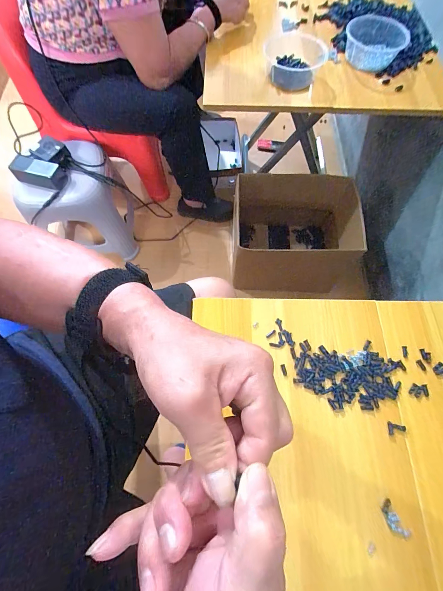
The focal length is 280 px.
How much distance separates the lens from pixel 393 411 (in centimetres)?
38.8

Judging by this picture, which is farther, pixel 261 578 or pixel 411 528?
pixel 411 528

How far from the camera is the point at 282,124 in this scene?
135.6 centimetres

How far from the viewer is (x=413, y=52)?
0.691m

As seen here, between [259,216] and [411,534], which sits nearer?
[411,534]

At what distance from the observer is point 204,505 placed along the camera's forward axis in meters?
0.170

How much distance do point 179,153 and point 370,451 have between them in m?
1.006

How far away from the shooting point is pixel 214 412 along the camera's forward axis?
0.156 meters

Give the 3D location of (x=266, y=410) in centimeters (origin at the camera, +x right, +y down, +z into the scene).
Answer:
(2.6, 6.5, 15.9)

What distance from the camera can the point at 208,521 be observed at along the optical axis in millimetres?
164

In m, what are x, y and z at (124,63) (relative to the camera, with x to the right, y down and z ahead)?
(-0.263, -0.628, 0.758)

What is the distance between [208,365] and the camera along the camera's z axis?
161 mm

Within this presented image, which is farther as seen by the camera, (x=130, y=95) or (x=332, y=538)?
(x=130, y=95)

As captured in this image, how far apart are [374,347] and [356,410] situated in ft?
0.323

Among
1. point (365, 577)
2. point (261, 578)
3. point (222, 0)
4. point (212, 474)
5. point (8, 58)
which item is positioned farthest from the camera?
point (8, 58)

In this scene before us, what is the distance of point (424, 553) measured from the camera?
1.078 ft

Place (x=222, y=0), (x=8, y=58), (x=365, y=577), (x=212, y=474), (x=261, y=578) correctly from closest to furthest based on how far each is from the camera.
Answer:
(x=261, y=578) < (x=212, y=474) < (x=365, y=577) < (x=222, y=0) < (x=8, y=58)

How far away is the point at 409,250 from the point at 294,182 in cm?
40.1

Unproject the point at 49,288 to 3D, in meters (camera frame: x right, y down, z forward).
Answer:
(-0.133, -0.006, 0.216)

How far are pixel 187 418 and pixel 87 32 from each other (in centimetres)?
98.3

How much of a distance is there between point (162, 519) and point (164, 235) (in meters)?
1.058

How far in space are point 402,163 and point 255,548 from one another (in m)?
1.289

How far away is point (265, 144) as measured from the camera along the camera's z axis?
4.174 ft
